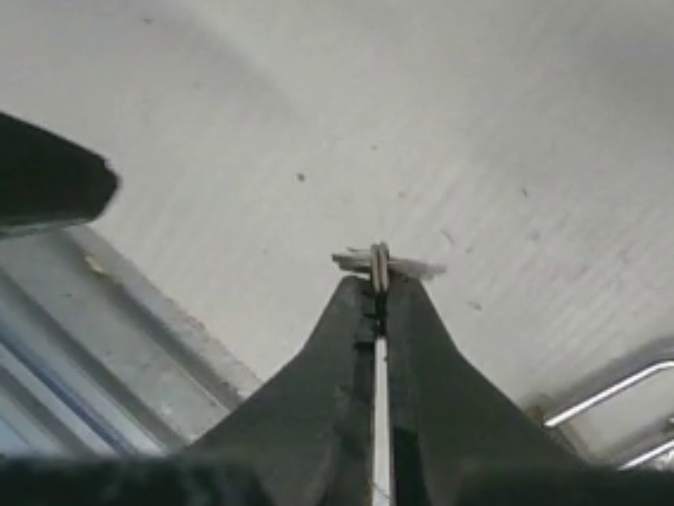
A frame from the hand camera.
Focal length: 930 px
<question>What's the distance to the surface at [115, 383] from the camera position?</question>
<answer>12.7 inches</answer>
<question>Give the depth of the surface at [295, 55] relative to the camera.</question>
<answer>10.2 inches</answer>
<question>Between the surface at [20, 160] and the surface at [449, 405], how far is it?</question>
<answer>4.4 inches</answer>
